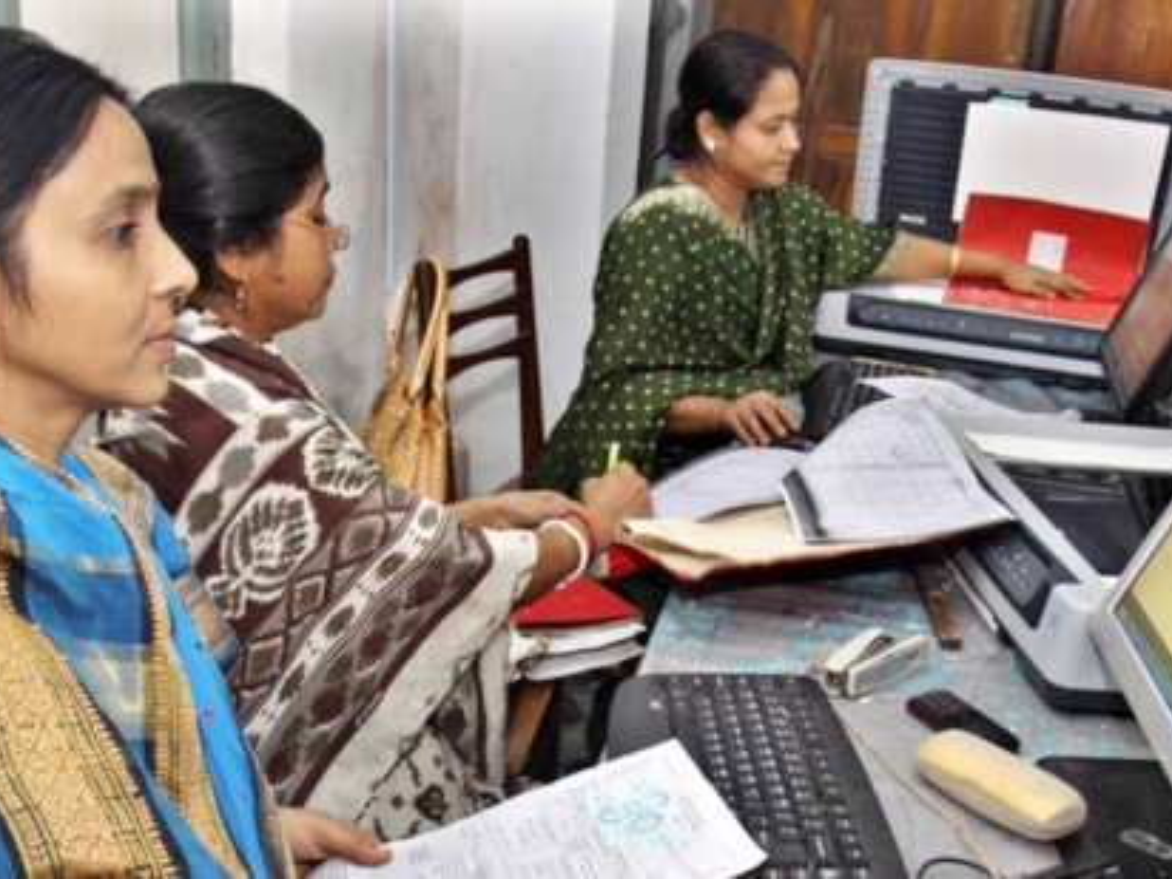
What's the depth to the document scanner at (934, 194)? Give it in cm. No need to be exact. Spell it out. Two hundred fifty-two centimetres
If I'm looking through this camera, how far away is the printed document at (888, 479)? Give it in cm. No need to be exact. Spell it out. One hundred seventy-three centimetres
Measure the straight-line distance from the handbag at (416, 399) to the document scanner at (934, 194). Give it in cm. No need to be exact. Spell it out. Eighty-one centimetres
depth check: pixel (578, 647) vs the handbag at (416, 399), which is farther The handbag at (416, 399)
From the camera's point of view, which is nearer: pixel (146, 368) or pixel (118, 44)? Pixel (146, 368)
